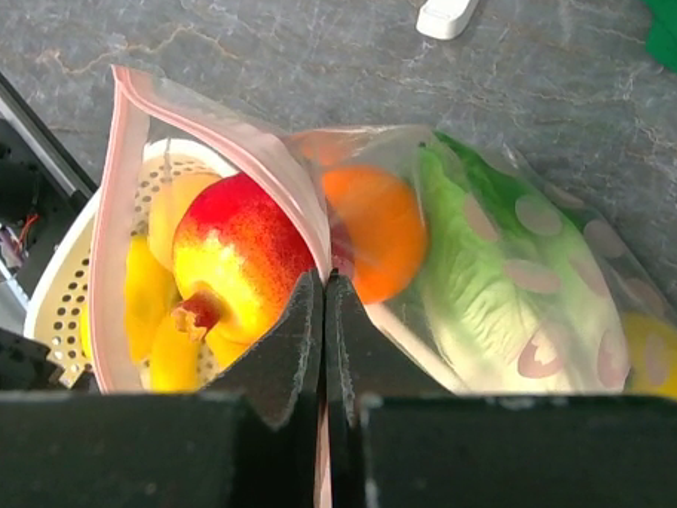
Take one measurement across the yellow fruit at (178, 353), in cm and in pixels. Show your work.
Physical size ≈ 3.6 cm
Edges: (152, 352), (198, 355)
Apparent size = √((198 − 152)² + (355 − 352)²) = 46 px
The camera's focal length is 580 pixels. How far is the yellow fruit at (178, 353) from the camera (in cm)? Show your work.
Depth = focal length × physical size ÷ apparent size = 580 × 3.6 ÷ 46 = 45.4 cm
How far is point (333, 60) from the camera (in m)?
0.471
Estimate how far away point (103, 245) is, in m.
0.227
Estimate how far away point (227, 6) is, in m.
0.523
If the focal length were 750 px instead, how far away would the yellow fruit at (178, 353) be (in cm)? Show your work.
Depth = focal length × physical size ÷ apparent size = 750 × 3.6 ÷ 46 = 58.7 cm
